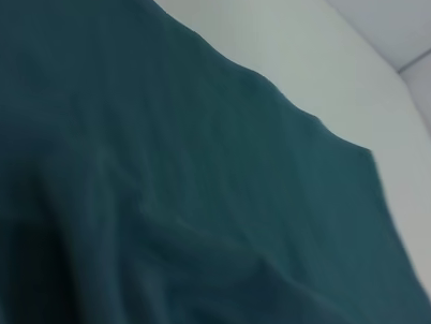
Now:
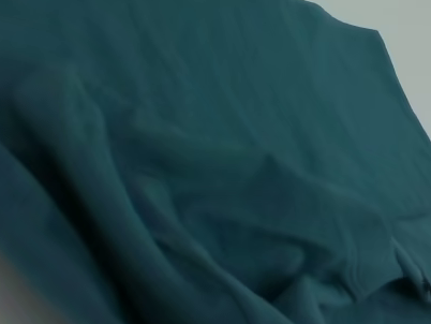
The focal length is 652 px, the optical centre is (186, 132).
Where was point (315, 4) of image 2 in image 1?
[314, 117]
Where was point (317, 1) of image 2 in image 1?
[316, 114]
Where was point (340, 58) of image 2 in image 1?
[333, 170]
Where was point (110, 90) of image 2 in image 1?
[121, 175]
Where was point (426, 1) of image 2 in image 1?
[415, 125]
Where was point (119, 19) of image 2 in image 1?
[136, 108]
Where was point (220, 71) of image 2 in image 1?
[222, 169]
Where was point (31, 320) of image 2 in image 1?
out of view
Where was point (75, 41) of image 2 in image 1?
[94, 124]
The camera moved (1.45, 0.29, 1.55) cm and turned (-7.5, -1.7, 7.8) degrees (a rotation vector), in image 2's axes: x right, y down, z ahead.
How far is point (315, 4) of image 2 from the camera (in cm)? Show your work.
Same point in image 1: (314, 117)
Lens distortion: small
Without the rotation = (314, 117) rotated by (7.5, 1.7, -7.8) degrees = (327, 12)
Shift in x = 327 - 315 = 12 px
Pixels from centre = 327 - 186 = 141 px
Depth = (focal length * move right - pixels from centre * move ahead) / shift = (652 * 1.45 - 141 * 1.55) / 12 = (945.4 - 218.55) / 12 = 726.85 / 12 = 60.6 cm
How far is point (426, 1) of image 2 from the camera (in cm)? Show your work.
Same point in image 1: (415, 125)
Lens distortion: small
Without the rotation = (415, 125) rotated by (7.5, 1.7, -7.8) degrees = (431, 5)
Shift in x = 431 - 426 = 5 px, too small to triangulate
Depth by eye: about 96.6 cm
